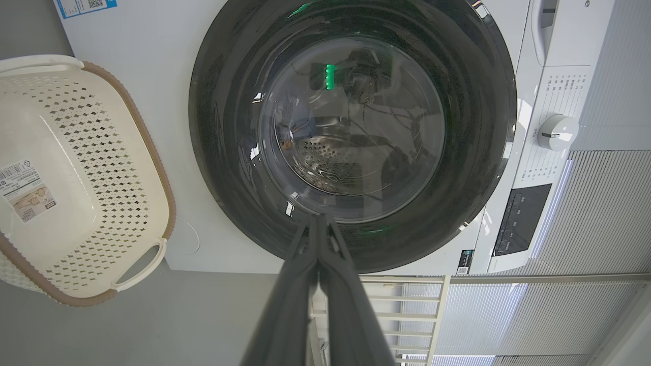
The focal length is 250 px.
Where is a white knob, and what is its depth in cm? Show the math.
Location: (557, 132)
Edge pixels: (552, 150), (563, 115)
Span in pixels = √((563 − 552)² + (150 − 115)²) = 37 px
True span ≈ 4.8 cm
Distance from the camera = focal length × true span ÷ span in pixels = 250 × 4.8 ÷ 37 = 32.4 cm
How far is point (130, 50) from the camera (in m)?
0.356
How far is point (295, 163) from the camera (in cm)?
43.1
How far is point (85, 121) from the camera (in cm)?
36.3
